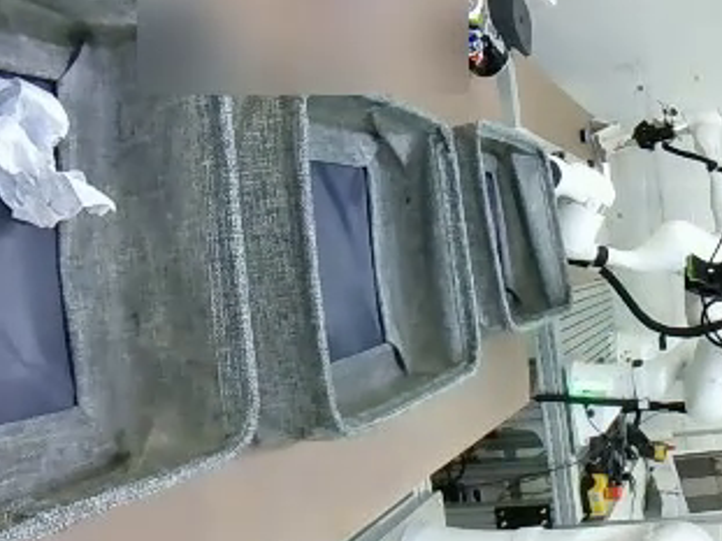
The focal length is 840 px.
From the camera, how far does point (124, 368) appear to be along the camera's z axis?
41.6 centimetres

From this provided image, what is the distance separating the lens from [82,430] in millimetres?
390

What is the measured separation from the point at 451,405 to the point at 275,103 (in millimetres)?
482

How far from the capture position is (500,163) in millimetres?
1066

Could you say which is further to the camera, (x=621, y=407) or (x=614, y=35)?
(x=614, y=35)

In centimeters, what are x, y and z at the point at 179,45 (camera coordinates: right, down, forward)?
(-9.2, -11.2, 40.7)

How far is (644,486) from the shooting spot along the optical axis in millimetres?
2608

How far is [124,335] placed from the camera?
0.419 metres

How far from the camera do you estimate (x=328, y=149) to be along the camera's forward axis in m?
0.670

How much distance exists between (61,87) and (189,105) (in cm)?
6.8

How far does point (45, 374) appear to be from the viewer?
0.380 meters

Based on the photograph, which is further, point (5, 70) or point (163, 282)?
point (163, 282)

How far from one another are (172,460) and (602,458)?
1974 mm

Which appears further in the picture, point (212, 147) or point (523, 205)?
point (523, 205)

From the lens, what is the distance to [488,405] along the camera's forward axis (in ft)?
3.228

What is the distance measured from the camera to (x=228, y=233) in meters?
0.397

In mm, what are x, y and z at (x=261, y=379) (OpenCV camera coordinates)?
(-60, 63, 494)

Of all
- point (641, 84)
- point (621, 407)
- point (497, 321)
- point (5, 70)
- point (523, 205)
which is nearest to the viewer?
point (5, 70)

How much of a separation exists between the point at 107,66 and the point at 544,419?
69.15 inches

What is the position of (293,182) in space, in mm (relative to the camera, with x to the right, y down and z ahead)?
(-39, -50, 477)

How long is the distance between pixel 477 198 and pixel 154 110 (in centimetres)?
45.6

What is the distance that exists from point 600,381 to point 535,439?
234 mm

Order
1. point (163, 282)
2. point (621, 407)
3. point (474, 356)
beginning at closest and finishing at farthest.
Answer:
1. point (163, 282)
2. point (474, 356)
3. point (621, 407)
